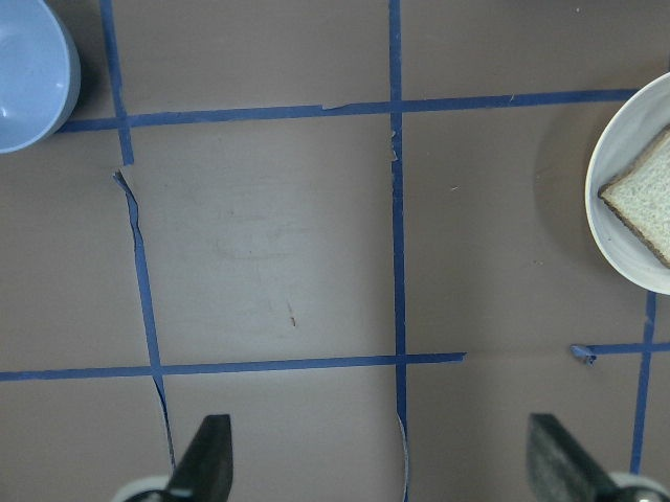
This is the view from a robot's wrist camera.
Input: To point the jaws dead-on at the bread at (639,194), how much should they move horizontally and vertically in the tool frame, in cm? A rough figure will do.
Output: 25 centimeters right, 8 centimeters up.
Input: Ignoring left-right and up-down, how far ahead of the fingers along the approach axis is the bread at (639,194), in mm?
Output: Around 272 millimeters.
